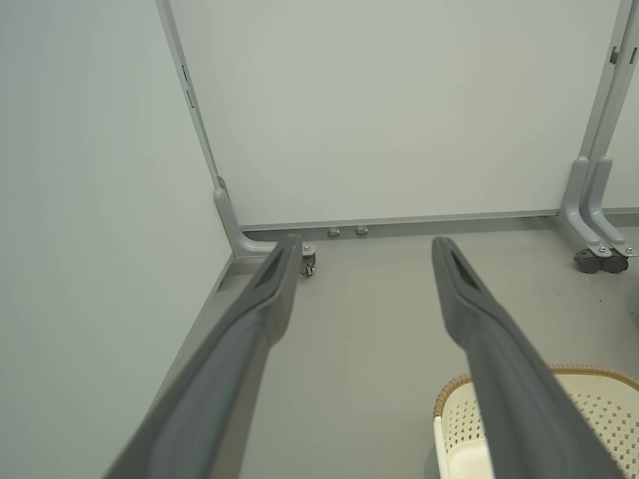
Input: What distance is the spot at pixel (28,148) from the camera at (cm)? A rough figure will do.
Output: 36 cm
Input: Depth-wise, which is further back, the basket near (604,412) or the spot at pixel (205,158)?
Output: The spot at pixel (205,158)
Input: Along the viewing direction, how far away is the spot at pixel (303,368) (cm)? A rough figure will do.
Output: 66 cm
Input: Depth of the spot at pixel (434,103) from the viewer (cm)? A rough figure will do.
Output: 73 cm
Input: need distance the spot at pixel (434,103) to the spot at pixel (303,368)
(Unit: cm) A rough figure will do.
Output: 65 cm
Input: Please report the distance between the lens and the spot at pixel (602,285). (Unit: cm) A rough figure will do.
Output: 70 cm
